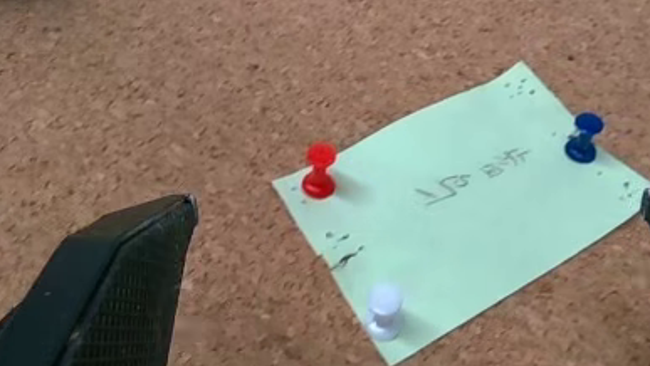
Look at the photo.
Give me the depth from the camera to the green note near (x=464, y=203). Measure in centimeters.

15cm

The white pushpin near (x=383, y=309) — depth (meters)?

0.12m

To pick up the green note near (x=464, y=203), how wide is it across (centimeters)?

7cm

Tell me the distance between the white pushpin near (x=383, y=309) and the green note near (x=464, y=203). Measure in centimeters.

4cm

